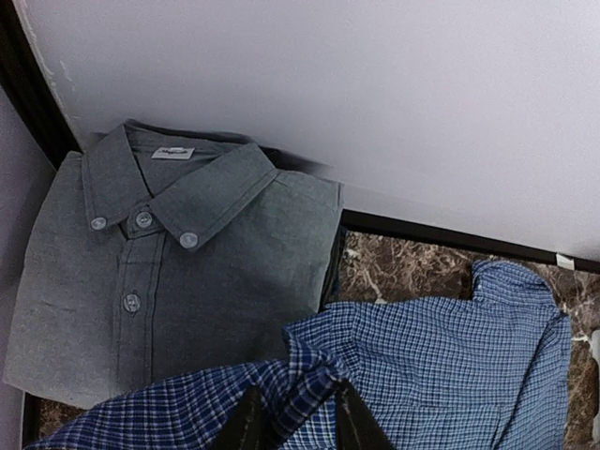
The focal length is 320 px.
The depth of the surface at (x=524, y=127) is 23.3 cm.
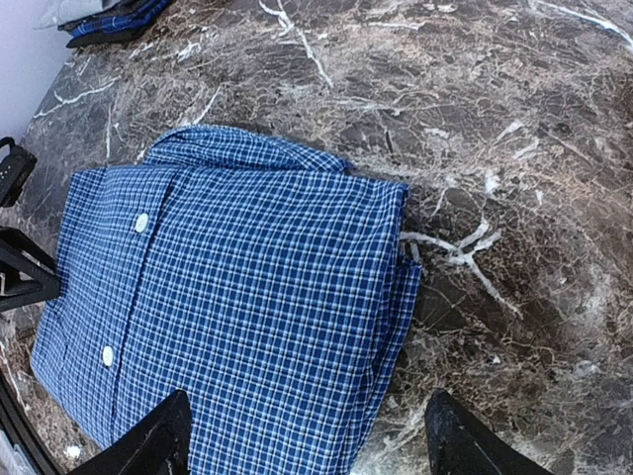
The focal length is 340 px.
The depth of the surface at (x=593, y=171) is 15.4 cm.
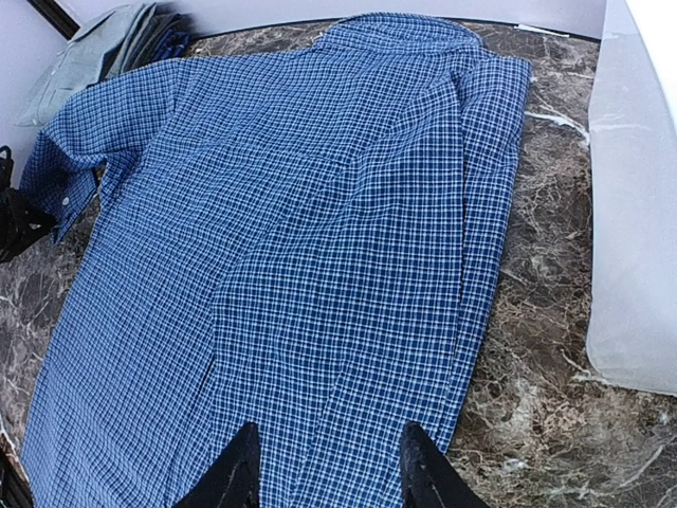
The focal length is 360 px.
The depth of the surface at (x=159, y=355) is 29.1 cm.
